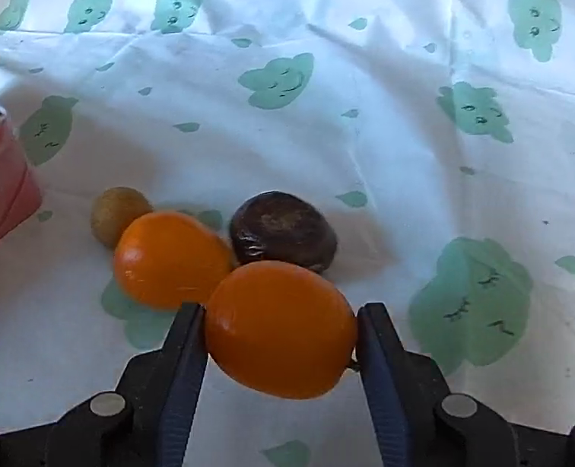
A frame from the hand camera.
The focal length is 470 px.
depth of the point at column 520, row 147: 9in
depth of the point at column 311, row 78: 11in
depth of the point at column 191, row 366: 4in
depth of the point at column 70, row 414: 3in
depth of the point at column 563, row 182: 8in
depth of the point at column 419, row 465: 3in
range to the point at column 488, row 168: 9in
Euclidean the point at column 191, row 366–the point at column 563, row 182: 8in
